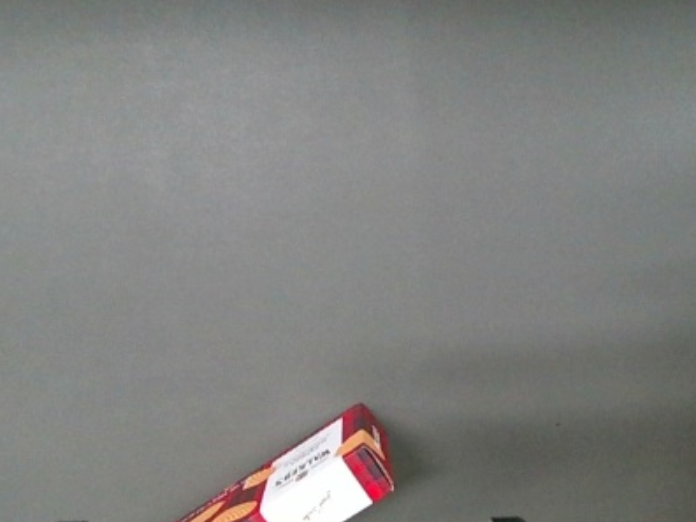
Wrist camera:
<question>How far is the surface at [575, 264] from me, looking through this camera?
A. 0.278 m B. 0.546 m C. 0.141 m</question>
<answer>B. 0.546 m</answer>
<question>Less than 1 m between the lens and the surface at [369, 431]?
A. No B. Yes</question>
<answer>B. Yes</answer>
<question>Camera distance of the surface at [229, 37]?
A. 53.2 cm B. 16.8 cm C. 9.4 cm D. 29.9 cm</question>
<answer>A. 53.2 cm</answer>
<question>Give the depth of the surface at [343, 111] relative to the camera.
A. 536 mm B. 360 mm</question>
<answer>A. 536 mm</answer>
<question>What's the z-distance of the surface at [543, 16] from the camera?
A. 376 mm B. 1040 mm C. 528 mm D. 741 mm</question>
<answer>C. 528 mm</answer>
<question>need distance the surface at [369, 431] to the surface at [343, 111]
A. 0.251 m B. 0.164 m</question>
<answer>A. 0.251 m</answer>
